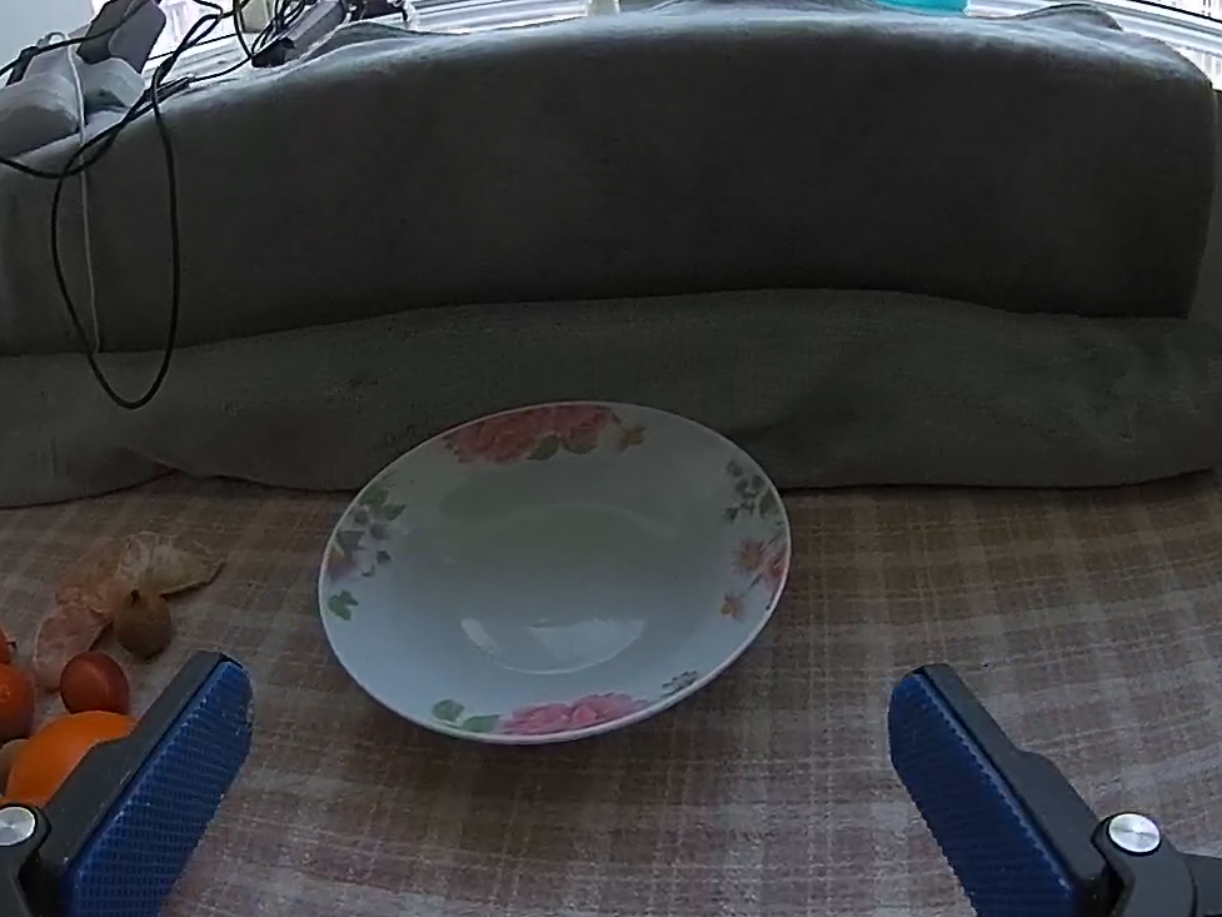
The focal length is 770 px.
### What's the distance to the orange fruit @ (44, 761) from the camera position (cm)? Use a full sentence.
The orange fruit @ (44, 761) lies at roughly 19.7 cm from the camera.

